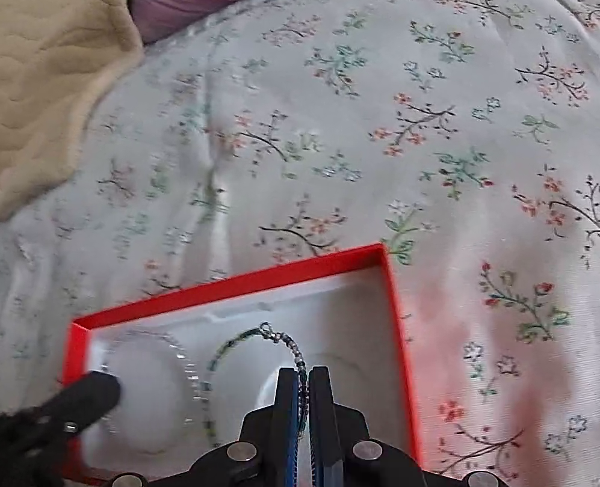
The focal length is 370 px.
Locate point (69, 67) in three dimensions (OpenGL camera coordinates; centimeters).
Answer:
(-34.3, 27.6, -43.6)

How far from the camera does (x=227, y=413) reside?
0.147 meters

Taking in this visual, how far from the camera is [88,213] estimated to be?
0.346 meters

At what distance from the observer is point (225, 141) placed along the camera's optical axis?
27.6 cm

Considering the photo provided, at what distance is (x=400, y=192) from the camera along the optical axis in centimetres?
20.9

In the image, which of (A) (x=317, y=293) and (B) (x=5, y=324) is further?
(B) (x=5, y=324)

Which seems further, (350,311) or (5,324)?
(5,324)

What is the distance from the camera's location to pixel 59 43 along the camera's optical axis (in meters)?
0.403

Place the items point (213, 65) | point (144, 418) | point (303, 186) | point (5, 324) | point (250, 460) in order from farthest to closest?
point (5, 324) → point (213, 65) → point (303, 186) → point (144, 418) → point (250, 460)

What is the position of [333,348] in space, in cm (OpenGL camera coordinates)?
(1.4, -4.2, -14.6)

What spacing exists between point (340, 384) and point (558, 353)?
10.4 cm

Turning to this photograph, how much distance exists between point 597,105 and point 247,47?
288mm

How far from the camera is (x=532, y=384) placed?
0.136 metres

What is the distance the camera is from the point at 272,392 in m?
0.147

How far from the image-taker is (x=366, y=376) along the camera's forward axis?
0.134 meters

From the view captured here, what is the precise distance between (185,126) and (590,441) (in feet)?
1.134

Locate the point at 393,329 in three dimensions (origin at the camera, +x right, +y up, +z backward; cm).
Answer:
(3.5, -3.2, -13.4)

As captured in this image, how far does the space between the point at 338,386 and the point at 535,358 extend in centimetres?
9.4

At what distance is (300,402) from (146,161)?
27.7cm

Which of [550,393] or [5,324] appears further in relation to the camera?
[5,324]

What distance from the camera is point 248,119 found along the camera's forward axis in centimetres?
27.3

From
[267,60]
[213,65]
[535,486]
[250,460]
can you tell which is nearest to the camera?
[250,460]

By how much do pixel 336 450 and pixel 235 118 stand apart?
0.838 feet
